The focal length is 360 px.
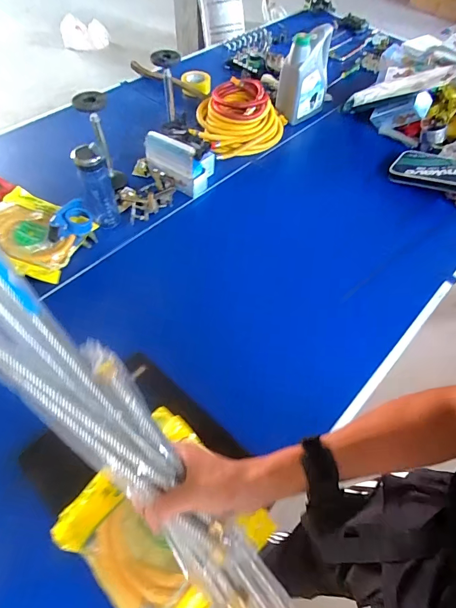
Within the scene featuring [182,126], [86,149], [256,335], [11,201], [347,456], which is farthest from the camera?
[256,335]

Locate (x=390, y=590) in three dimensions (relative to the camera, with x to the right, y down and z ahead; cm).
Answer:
(21.3, 37.4, 46.7)

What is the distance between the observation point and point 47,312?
0.395 m

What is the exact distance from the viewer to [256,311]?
4.729ft

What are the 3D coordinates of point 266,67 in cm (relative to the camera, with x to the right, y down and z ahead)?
(20.2, -123.1, 185.6)

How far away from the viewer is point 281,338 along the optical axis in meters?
1.468

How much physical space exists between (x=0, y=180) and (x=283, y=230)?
3.241ft

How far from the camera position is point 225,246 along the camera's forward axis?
1351 mm

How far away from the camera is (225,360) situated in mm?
1415

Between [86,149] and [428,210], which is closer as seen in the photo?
[86,149]

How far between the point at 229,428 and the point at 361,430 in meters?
1.035

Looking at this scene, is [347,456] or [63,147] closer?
[347,456]

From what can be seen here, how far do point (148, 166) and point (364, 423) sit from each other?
1.131 metres

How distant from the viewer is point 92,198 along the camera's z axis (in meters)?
1.024

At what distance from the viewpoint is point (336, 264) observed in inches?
56.01

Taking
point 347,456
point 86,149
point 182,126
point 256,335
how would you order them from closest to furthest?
point 347,456, point 86,149, point 182,126, point 256,335

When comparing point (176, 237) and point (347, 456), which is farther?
point (176, 237)

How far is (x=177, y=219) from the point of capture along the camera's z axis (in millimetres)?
1173

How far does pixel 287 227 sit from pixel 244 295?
1.016 ft

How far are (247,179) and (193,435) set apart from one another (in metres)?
0.943

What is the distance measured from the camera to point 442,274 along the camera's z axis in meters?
1.270

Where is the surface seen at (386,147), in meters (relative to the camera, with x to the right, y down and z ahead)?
(0.634, -0.626, 1.431)

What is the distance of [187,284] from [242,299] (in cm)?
23.9
